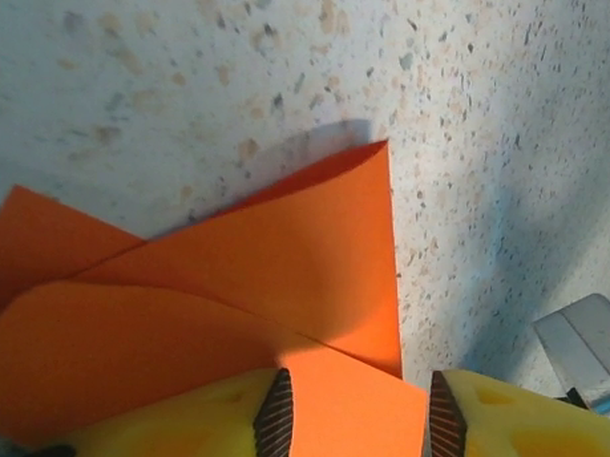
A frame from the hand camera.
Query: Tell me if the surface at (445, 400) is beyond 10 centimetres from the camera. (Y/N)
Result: N
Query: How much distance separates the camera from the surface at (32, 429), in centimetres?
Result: approximately 6.8 centimetres
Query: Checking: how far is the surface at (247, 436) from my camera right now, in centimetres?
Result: approximately 6.9 centimetres
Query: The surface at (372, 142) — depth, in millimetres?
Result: approximately 102 millimetres
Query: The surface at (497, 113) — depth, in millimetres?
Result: approximately 141 millimetres
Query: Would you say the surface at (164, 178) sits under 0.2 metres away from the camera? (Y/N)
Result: Y
